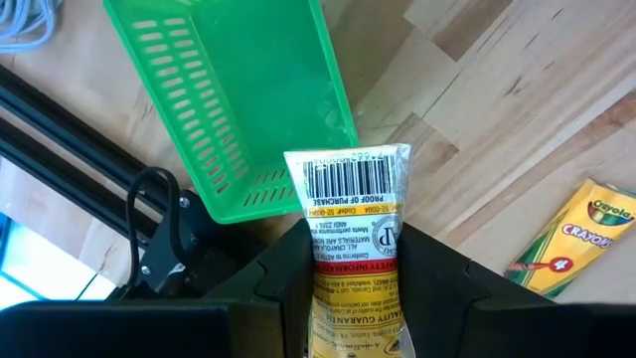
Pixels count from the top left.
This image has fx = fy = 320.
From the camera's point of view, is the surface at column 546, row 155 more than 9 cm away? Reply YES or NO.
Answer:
YES
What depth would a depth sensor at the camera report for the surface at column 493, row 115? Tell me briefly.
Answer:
20.8 cm from the camera.
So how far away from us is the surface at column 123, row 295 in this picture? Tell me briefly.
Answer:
It's 23.0 cm away.
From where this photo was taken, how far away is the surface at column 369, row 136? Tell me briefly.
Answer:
Its depth is about 23.3 cm.
